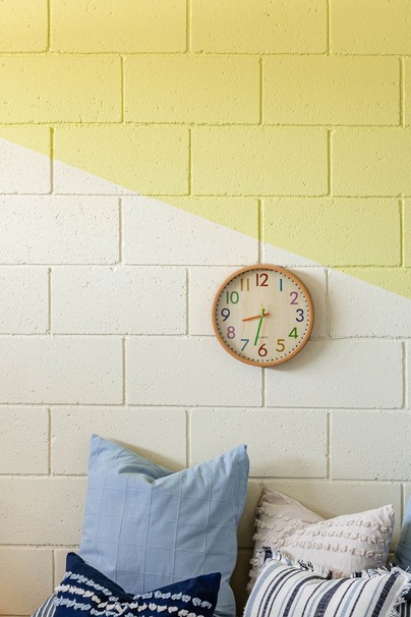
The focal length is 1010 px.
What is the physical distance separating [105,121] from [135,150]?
0.12 m

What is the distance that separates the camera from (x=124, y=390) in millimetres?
2872

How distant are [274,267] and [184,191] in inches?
12.9

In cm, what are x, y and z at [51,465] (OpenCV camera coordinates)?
(-43, 44, 290)

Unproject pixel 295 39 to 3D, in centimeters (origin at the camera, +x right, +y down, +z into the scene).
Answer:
(25, -75, 282)

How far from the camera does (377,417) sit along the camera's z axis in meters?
2.81

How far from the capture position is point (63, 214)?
289 centimetres

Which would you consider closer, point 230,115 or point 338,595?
point 338,595

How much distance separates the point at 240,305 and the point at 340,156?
1.64ft

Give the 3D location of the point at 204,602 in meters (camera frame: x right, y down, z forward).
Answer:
(0.00, 0.70, 2.41)

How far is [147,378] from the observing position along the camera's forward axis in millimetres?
2868

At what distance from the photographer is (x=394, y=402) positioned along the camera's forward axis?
280cm

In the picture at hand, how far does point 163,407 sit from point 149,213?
0.55 metres

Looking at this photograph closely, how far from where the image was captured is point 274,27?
2.82 meters

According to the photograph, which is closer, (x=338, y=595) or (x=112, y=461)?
(x=338, y=595)

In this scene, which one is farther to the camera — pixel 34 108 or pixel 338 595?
pixel 34 108

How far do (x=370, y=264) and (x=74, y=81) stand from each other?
974mm

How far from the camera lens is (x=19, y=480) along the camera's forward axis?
2.91 meters

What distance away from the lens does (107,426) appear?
9.45 ft

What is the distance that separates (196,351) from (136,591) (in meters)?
0.67

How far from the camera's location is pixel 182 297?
2.85 meters
